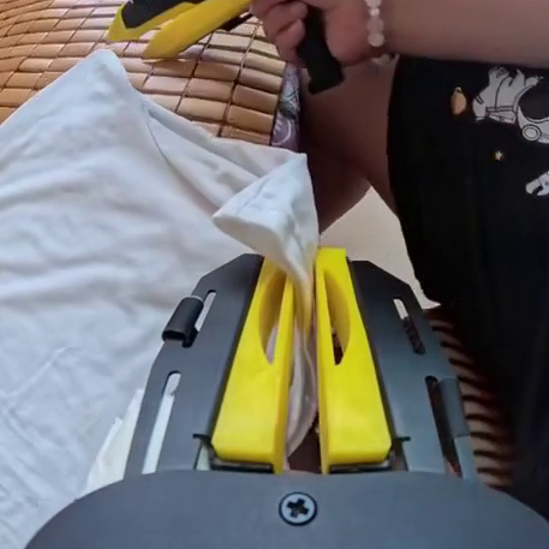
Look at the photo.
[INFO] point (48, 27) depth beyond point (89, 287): 7.4 centimetres
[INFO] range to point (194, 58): 26.1 centimetres
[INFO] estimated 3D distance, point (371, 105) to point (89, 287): 23.5 centimetres
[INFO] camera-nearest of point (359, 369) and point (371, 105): point (359, 369)
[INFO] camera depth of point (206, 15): 21.5 centimetres
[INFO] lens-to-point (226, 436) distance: 6.6 centimetres
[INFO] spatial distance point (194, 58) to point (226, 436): 30.4 centimetres
